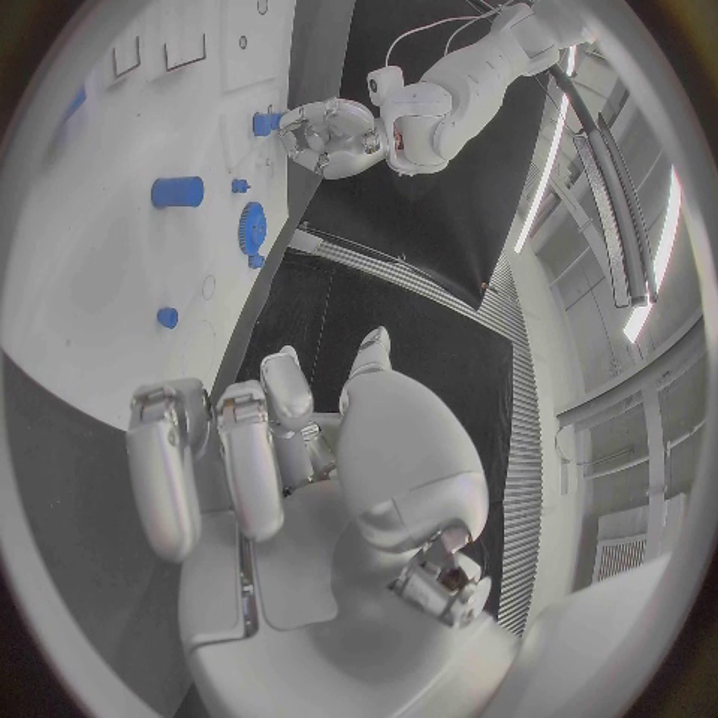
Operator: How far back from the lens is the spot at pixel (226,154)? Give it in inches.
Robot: 5.8
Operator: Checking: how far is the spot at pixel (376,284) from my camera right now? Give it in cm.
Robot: 99.6
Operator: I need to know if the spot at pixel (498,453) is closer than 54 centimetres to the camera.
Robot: Nope
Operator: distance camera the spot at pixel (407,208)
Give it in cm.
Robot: 91.0
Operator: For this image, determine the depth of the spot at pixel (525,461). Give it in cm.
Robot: 87.3
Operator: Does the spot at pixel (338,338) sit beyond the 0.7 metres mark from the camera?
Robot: Yep
